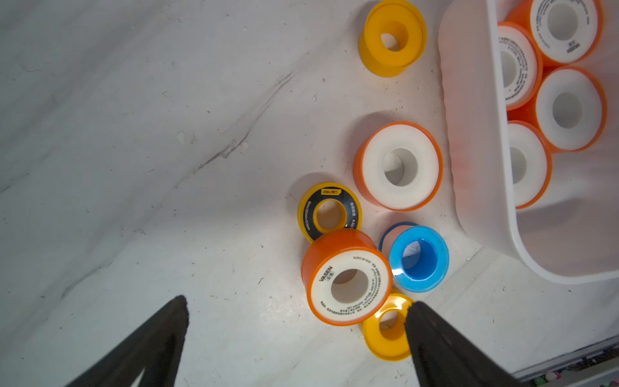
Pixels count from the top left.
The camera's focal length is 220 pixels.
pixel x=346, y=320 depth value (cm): 17.9
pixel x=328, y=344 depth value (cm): 20.5
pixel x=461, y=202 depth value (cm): 20.1
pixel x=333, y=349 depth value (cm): 20.5
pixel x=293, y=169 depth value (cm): 20.1
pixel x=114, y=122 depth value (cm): 18.8
